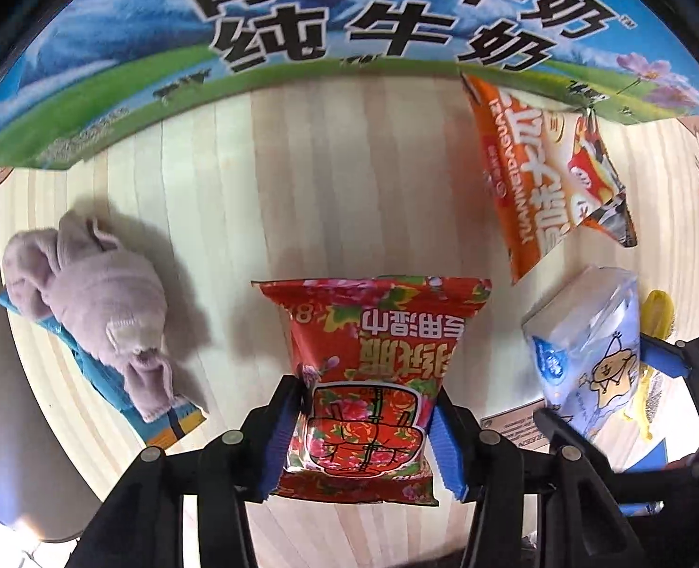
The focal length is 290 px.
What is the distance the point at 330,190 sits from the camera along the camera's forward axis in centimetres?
12.0

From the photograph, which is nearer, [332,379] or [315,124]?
[332,379]

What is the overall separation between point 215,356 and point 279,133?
0.365ft

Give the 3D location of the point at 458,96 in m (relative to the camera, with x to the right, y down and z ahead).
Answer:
(0.051, -0.091, 0.110)

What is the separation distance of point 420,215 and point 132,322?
0.442ft

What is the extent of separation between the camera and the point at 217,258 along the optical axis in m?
0.124

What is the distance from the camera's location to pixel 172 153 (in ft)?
0.363

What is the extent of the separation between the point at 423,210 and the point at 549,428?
0.136m

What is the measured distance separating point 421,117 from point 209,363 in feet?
0.521

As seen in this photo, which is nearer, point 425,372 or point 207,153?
point 425,372

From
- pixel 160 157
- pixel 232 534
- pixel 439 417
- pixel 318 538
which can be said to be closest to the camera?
pixel 232 534

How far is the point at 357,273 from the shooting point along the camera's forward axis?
0.423 ft

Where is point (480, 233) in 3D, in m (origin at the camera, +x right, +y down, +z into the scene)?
(0.062, -0.025, 0.127)

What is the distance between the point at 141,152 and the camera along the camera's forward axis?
0.354 feet

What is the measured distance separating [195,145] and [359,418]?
0.136 meters

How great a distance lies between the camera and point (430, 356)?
0.089m

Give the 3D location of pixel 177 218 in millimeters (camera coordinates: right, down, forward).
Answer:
(-81, -32, 118)

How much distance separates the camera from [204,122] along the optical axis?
0.355 feet

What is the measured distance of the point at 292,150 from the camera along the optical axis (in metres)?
0.115

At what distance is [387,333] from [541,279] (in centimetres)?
10.4

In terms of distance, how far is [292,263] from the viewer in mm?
127

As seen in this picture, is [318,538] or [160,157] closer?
[160,157]

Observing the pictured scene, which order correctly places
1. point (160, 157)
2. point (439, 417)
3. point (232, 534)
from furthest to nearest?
point (160, 157) → point (439, 417) → point (232, 534)
